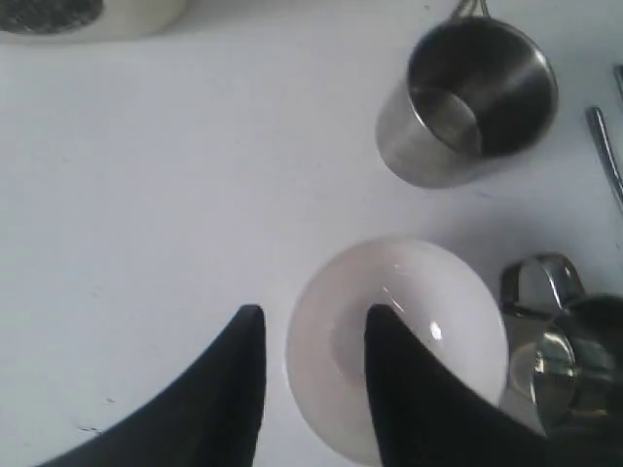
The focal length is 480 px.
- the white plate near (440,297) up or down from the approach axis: down
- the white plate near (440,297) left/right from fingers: 78 millimetres to the right
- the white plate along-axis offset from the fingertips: 154 millimetres
